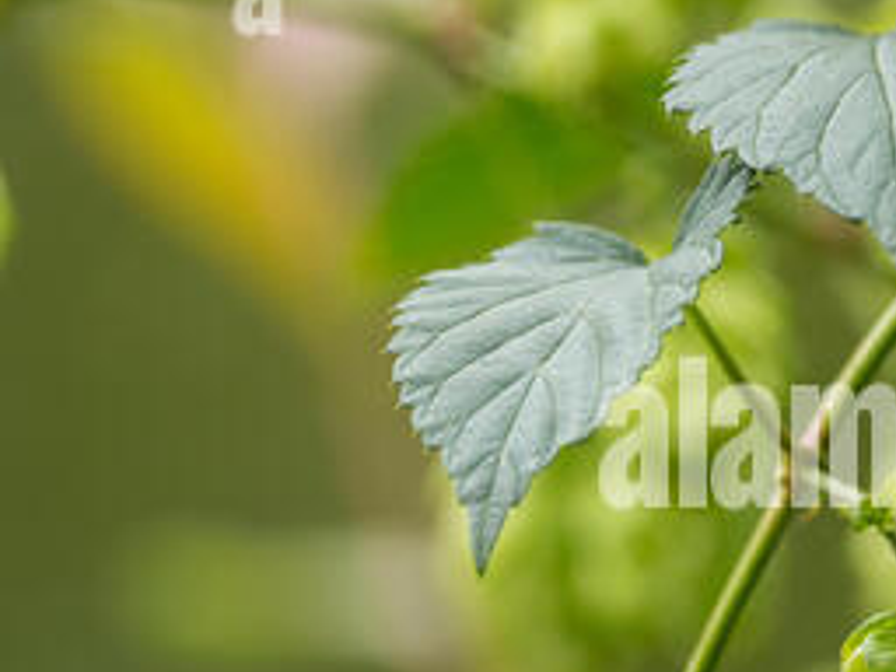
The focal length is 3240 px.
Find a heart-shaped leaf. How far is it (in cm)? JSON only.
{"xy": [544, 344], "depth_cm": 32.9}
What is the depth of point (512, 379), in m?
0.325
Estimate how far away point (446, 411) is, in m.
0.324
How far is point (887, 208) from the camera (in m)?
0.312
